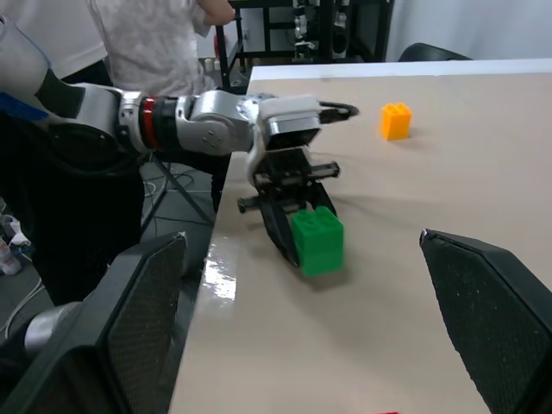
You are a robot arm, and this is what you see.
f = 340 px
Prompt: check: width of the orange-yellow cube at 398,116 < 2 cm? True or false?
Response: False

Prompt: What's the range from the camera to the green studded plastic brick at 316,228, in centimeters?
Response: Roughly 25.4 cm from the viewpoint.

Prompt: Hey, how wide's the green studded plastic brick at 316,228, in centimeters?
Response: That'd be about 3.7 cm.

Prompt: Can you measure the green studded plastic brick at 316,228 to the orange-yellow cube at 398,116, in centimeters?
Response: approx 27.2 cm

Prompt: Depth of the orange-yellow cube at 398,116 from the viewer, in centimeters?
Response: 45.0 cm.

